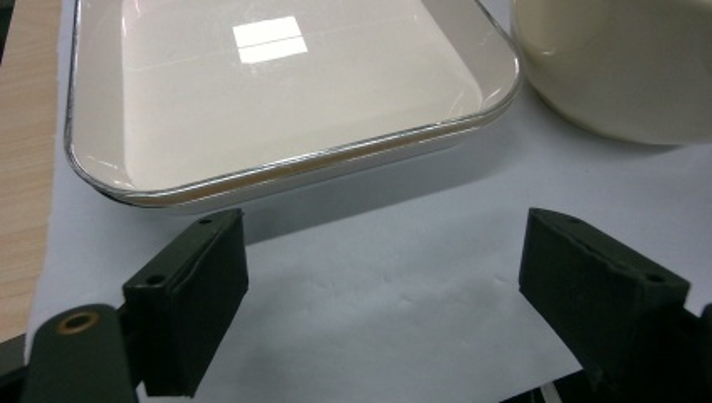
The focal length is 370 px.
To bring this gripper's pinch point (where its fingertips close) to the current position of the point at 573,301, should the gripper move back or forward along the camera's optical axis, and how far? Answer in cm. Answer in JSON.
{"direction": "back", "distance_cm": 4.1}

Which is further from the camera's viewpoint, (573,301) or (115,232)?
(115,232)

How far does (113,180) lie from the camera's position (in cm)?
11.3

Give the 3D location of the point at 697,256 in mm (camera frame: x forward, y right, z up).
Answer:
(122, 115, -18)

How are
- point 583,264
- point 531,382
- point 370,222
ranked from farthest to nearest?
point 370,222 > point 531,382 > point 583,264

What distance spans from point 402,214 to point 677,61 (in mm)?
84

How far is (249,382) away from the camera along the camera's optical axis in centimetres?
10.1

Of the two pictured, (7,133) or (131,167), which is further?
(7,133)

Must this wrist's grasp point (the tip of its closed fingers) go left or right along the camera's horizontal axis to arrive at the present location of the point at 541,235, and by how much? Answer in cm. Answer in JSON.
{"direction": "right", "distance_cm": 3.1}

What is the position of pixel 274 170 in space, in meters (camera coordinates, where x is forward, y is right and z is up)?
(0.105, -0.023, 0.009)

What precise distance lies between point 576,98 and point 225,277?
127 millimetres

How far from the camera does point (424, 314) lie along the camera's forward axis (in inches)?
4.36

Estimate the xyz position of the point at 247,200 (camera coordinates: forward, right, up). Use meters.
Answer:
(0.128, -0.038, 0.000)

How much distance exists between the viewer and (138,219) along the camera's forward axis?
0.407 ft

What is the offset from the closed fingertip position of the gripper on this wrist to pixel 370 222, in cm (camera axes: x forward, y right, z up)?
(1.2, -0.5, 0.0)

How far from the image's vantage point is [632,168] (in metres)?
0.139

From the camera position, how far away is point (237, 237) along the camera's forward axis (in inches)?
3.42

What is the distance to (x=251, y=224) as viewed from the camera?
124 mm

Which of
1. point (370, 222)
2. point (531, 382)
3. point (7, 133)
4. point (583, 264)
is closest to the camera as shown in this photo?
point (583, 264)

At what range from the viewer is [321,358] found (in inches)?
4.10

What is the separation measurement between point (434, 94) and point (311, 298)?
0.300 feet

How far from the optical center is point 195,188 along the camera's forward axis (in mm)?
100

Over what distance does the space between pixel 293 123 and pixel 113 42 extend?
0.290ft

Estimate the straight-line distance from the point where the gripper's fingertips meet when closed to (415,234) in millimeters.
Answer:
15

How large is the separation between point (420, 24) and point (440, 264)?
11.1 cm

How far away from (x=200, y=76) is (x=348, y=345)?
0.120 m

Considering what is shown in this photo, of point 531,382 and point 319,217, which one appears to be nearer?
point 531,382
